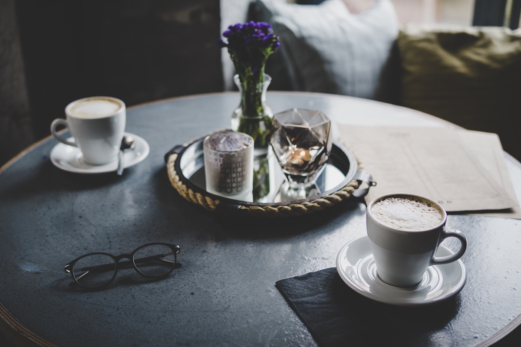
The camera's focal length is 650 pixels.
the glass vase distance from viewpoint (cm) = 105.8
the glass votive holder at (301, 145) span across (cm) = 9.1
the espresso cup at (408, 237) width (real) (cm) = 10.6
